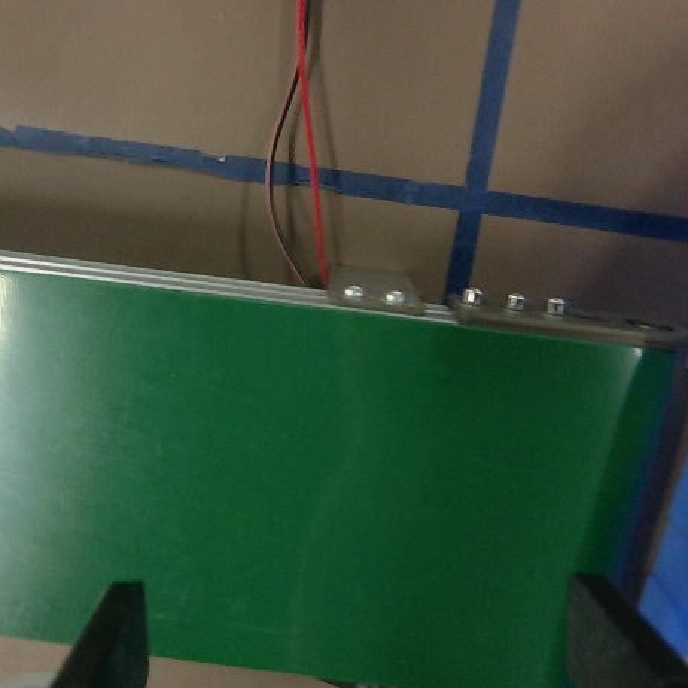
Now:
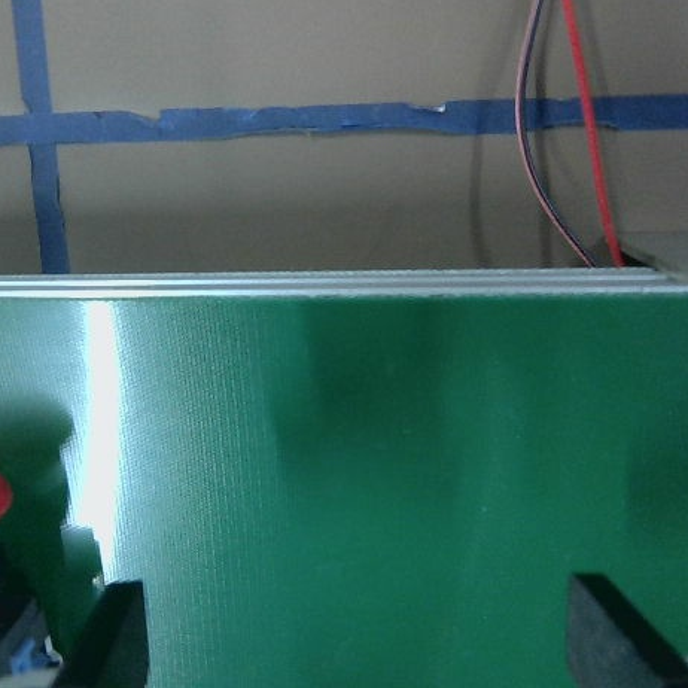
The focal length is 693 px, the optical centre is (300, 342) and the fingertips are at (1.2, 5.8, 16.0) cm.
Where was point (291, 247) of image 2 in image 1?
[108, 244]
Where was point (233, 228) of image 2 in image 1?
[64, 223]
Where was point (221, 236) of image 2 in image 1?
[55, 227]
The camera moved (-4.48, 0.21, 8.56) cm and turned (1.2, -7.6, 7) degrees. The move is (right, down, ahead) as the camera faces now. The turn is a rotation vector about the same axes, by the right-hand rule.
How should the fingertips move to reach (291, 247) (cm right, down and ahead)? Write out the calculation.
Match in image 1: (108, 244)
Lens distortion: small
With the camera's turn undone = (108, 244) rotated by (-1.2, 7.6, -7) degrees = (195, 279)
Disparity in x = 195 − 291 = -96 px
Pixels from centre = 195 − 300 = -105 px
Depth = (focal length × move right − pixels from centre × move ahead) / disparity = (693 × (-4.48) − (-105) × 8.56) / (-96) = (-3104.64 − (-898.8)) / (-96) = -2205.84 / (-96) = 23.0 cm
Right of the camera = (x − centre x) × depth / focal length = (291 − 300) × 23.0 / 693 = -0.3 cm
Down from the camera = (y − centre y) × depth / focal length = (247 − 342) × 23.0 / 693 = -3.2 cm
From the fingertips = (right, down, depth) − fingertips = (-0.3, -3.2, 23.0) − (1.2, 5.8, 16.0) = (-1.5, -9.0, 7.0) cm
Is that point where the fingertips would close? no
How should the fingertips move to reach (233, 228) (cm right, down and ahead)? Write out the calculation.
Match in image 1: (64, 223)
Lens distortion: small
With the camera's turn undone = (64, 223) rotated by (-1.2, 7.6, -7) degrees = (152, 265)
Disparity in x = 152 − 233 = -81 px
Pixels from centre = 152 − 300 = -148 px
Depth = (focal length × move right − pixels from centre × move ahead) / disparity = (693 × (-4.48) − (-148) × 8.56) / (-81) = (-3104.64 − (-1266.88)) / (-81) = -1837.76 / (-81) = 22.7 cm
Right of the camera = (x − centre x) × depth / focal length = (233 − 300) × 22.7 / 693 = -2.2 cm
Down from the camera = (y − centre y) × depth / focal length = (228 − 342) × 22.7 / 693 = -3.7 cm
From the fingertips = (right, down, depth) − fingertips = (-2.2, -3.7, 22.7) − (1.2, 5.8, 16.0) = (-3.4, -9.5, 6.7) cm
Is that point where the fingertips would close? no
